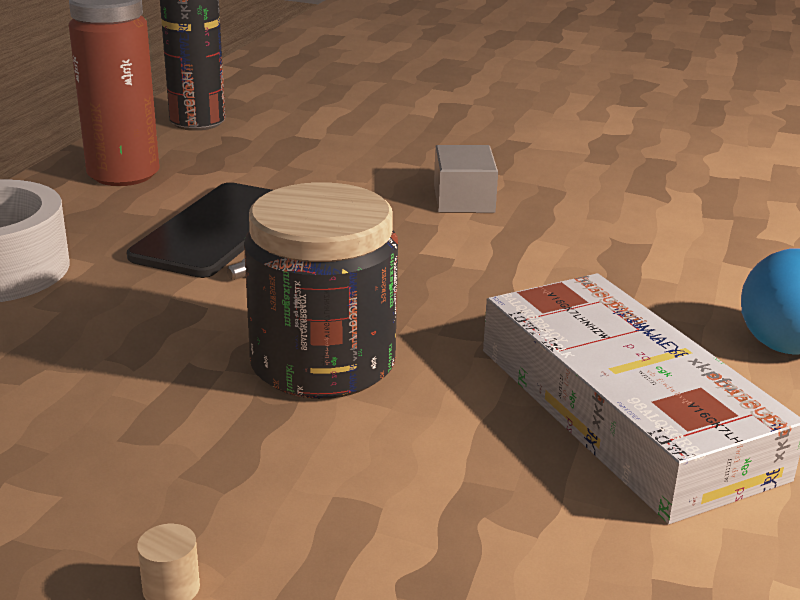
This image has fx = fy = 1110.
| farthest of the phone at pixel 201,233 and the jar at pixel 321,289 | phone |
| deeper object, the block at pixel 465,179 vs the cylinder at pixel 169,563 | block |
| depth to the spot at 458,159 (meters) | 0.892 |
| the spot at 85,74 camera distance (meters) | 0.877 |
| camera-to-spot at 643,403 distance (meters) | 0.583 |
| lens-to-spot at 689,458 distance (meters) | 0.541 |
